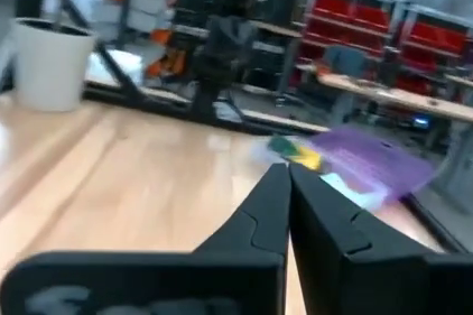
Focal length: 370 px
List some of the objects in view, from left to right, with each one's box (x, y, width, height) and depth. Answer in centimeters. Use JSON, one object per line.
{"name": "white plant pot", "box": [12, 18, 84, 94], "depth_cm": 58.6}
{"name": "green and yellow object", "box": [268, 136, 54, 34], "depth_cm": 61.4}
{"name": "red storage bin", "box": [299, 34, 28, 27], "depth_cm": 438.1}
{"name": "purple bag", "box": [308, 127, 127, 76], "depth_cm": 70.2}
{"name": "red storage bin", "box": [352, 4, 38, 30], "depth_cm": 443.3}
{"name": "red storage bin", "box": [397, 75, 33, 20], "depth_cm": 377.4}
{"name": "red storage bin", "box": [406, 22, 61, 34], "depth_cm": 456.0}

